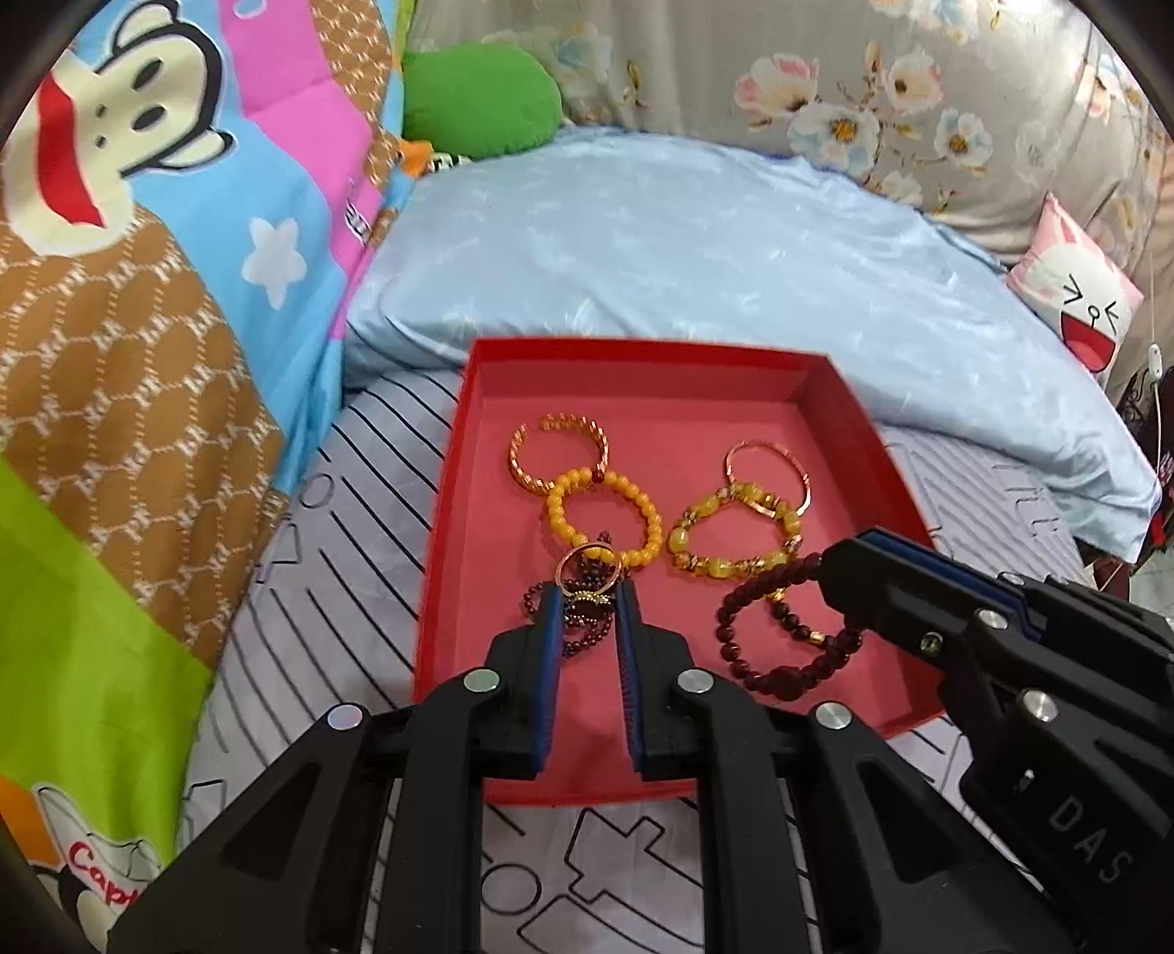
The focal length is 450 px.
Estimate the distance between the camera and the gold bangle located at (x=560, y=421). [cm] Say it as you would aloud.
Twenty-eight centimetres
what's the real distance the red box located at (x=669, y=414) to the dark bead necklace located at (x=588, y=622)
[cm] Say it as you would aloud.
Fifteen centimetres
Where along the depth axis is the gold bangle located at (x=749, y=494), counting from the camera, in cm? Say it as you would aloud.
Twenty-five centimetres
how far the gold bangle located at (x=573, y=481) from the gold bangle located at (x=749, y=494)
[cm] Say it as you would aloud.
Ten centimetres
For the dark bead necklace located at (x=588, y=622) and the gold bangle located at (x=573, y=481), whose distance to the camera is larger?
The gold bangle
